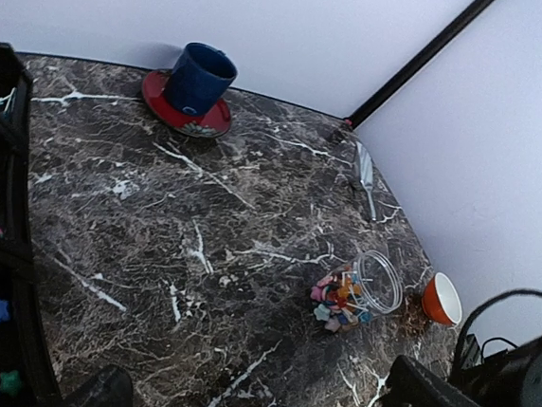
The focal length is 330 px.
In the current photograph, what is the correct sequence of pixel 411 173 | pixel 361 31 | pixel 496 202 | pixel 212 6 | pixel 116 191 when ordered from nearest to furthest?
1. pixel 116 191
2. pixel 212 6
3. pixel 361 31
4. pixel 496 202
5. pixel 411 173

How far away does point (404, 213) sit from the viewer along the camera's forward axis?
35.06 inches

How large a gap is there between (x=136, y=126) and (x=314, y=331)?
0.36 meters

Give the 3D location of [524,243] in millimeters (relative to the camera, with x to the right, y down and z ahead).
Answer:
(640, 95, 644)

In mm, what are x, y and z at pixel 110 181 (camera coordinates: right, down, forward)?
(-183, -26, 340)

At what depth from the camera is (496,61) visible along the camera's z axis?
66.9cm

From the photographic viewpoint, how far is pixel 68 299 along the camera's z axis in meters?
0.24

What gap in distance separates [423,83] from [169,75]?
71.1 centimetres

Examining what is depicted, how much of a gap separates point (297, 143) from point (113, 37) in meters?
0.40

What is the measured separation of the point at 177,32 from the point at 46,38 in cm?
21.8

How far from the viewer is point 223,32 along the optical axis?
0.52m

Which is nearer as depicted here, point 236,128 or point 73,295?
point 73,295

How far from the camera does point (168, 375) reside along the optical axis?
262 millimetres

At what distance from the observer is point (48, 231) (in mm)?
263

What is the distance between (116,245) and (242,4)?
0.44 meters

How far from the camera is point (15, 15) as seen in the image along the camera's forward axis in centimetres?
30.5

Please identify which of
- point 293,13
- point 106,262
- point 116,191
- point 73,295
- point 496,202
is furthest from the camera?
point 496,202

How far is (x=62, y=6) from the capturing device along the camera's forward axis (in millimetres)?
338

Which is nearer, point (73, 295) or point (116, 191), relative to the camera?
point (73, 295)

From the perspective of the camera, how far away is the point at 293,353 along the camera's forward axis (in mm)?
363

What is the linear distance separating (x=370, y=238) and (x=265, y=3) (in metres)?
0.48

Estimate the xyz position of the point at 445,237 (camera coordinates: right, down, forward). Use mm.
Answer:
(480, 90, 803)

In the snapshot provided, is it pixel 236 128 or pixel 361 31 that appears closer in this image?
pixel 236 128
